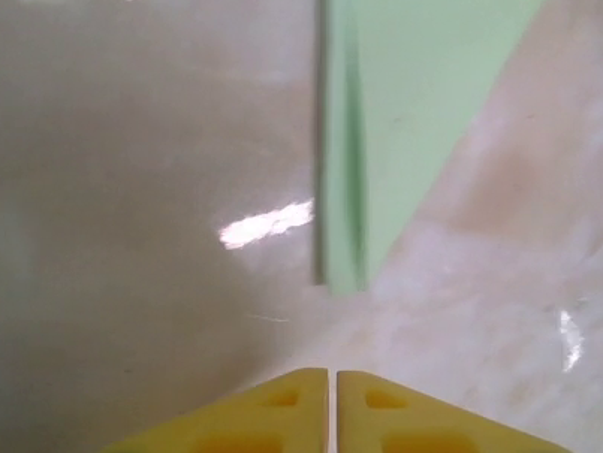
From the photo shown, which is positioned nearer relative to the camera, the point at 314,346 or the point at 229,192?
the point at 229,192

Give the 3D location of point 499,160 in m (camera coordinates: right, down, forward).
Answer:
(0.042, -0.014, 0.121)

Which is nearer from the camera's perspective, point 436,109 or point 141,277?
point 141,277

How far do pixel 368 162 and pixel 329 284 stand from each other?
0.90 inches

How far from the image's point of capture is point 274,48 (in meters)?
0.084

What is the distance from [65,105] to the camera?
7.2cm

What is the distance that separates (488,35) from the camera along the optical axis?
10.8 centimetres

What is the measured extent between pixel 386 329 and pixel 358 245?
0.022 m

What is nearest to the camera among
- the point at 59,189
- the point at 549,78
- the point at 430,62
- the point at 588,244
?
the point at 59,189

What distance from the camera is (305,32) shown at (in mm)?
86

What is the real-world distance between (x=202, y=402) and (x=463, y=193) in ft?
0.208

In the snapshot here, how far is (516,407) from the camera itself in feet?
0.520

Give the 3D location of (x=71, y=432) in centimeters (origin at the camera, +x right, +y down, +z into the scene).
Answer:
(-3.3, 2.9, 8.7)

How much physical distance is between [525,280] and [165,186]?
9.6 cm

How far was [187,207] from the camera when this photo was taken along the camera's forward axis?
8.6 cm

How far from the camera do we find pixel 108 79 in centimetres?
7.4

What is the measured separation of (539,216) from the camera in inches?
5.36

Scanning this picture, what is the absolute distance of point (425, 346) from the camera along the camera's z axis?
127 millimetres

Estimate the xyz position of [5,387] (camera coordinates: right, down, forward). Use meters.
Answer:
(-0.039, 0.021, 0.080)

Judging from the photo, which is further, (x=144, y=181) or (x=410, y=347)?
(x=410, y=347)

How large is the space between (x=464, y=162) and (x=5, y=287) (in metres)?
0.083

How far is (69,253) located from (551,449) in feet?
0.209

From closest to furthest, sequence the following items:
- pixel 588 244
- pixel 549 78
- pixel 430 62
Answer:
1. pixel 430 62
2. pixel 549 78
3. pixel 588 244
